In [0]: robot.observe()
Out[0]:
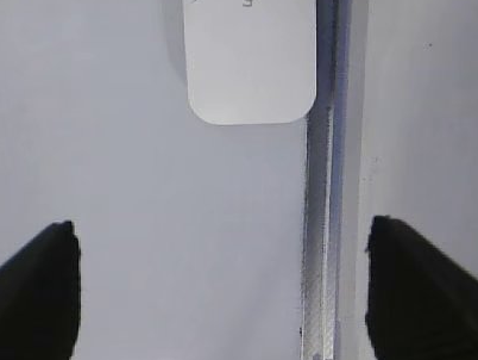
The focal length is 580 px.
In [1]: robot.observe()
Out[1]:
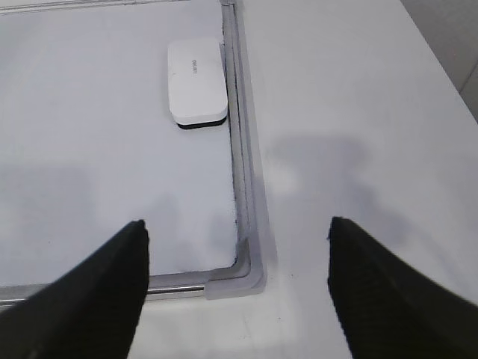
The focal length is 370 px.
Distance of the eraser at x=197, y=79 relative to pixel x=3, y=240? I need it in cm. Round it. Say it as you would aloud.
Twenty-four centimetres

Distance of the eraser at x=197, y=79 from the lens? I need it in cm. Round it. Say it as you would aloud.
Forty centimetres

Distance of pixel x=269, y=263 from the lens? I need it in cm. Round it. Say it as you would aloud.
Thirty-two centimetres

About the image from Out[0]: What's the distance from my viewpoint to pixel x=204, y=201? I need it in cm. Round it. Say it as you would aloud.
Thirty-one centimetres

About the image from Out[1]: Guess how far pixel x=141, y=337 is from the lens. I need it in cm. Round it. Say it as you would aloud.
Twenty-nine centimetres

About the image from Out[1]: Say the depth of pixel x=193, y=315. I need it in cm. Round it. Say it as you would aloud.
Thirty centimetres

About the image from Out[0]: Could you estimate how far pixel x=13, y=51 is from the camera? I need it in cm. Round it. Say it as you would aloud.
Thirty centimetres

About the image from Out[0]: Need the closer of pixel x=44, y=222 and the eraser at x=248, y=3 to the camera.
The eraser at x=248, y=3

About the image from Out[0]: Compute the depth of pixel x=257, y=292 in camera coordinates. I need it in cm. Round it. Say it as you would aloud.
Thirty-two centimetres

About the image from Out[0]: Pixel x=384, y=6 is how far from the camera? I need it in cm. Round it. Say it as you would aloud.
Thirty centimetres

